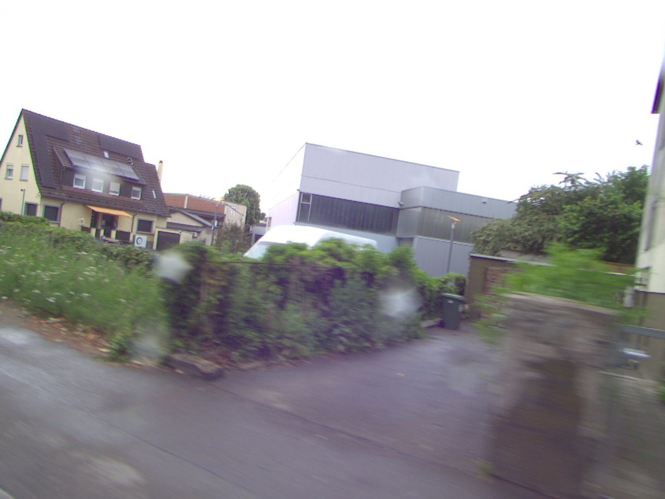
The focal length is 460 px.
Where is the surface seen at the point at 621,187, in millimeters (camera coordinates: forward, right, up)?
(26498, 16158, 3312)

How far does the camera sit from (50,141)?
133ft

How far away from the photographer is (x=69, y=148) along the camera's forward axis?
41.9 meters

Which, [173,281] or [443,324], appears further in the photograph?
[443,324]

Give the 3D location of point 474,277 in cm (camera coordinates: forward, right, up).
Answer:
(1760, 537, -102)

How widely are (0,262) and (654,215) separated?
54.1 ft

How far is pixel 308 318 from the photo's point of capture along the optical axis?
23.5 feet

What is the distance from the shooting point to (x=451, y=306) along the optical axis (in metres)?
14.5

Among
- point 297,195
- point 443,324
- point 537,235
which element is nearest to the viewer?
point 443,324

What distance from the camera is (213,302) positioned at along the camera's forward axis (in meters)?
5.24

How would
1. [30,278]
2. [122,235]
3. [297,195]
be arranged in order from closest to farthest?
1. [30,278]
2. [122,235]
3. [297,195]

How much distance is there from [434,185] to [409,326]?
134 feet

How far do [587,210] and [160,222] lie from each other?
4266cm

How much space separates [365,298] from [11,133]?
4420 cm

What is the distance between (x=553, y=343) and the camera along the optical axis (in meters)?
3.30

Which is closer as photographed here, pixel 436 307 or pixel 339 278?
pixel 339 278

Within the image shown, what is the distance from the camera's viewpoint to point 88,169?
41624mm

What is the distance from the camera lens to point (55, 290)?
6967 mm

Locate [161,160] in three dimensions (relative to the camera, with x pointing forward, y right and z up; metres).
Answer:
(52.94, -19.92, 9.87)

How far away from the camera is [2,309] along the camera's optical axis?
6.76 meters

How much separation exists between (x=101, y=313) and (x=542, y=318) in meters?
5.36

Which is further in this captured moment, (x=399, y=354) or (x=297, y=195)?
(x=297, y=195)

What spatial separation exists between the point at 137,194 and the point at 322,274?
1743 inches
